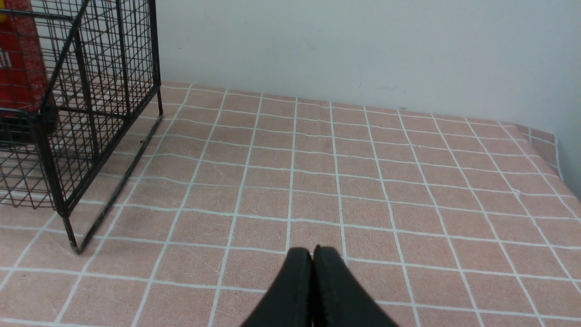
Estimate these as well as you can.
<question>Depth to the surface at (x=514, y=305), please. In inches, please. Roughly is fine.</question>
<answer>Its depth is about 13 inches.</answer>
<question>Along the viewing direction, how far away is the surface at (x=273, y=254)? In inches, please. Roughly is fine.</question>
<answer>Depth: 13 inches.</answer>
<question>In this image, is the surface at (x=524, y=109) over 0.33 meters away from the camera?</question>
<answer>yes</answer>
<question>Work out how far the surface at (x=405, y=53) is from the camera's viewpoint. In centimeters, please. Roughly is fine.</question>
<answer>Estimated at 56 centimeters.</answer>
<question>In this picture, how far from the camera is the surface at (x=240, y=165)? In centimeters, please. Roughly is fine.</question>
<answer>It's about 43 centimeters away.</answer>
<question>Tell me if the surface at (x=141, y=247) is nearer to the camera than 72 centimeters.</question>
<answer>yes</answer>
